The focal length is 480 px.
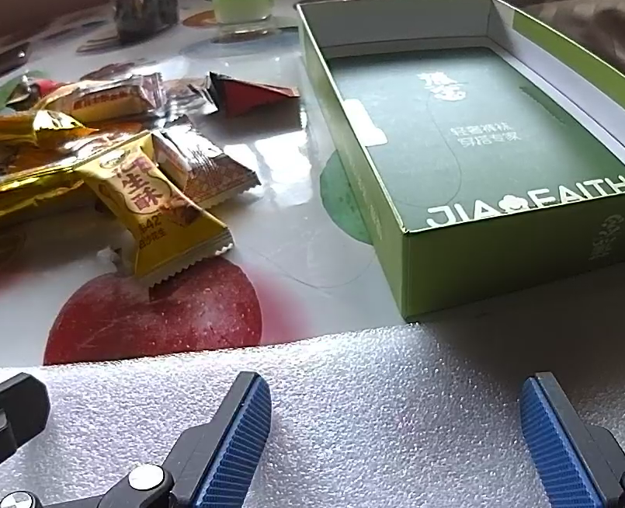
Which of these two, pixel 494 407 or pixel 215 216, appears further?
pixel 215 216

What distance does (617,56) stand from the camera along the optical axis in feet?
1.640

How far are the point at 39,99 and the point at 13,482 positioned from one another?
291 mm

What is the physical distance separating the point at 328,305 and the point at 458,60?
21.6 cm

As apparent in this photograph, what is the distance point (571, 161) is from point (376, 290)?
4.73 inches

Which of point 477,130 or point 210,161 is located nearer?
point 210,161

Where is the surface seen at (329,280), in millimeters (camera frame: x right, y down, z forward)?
(6, 9, 166)

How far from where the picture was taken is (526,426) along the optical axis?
4.06 inches

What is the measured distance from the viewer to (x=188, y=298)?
6.52 inches

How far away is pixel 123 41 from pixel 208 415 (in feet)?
1.359

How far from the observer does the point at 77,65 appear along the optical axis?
0.380 meters

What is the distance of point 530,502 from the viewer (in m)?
0.096

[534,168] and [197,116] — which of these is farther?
[197,116]

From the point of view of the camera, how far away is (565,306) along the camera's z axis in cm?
13.8

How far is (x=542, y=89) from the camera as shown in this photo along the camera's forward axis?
0.831ft

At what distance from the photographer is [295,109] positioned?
0.256 m

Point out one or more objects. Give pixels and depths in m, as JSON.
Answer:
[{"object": "empty green box", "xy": [519, 166], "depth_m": 0.198}, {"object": "yellow packet", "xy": [158, 213], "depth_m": 0.172}, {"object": "red triangular packet", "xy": [245, 92], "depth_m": 0.249}]

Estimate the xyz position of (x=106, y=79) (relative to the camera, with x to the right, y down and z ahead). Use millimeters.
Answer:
(-167, -135, 337)
